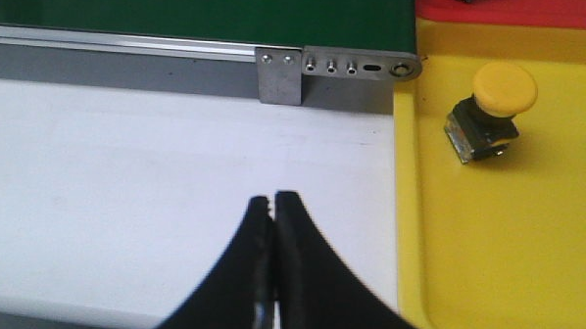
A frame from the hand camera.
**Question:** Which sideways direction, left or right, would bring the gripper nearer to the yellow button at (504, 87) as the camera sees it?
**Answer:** right

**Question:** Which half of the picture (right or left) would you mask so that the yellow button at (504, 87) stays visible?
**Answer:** left

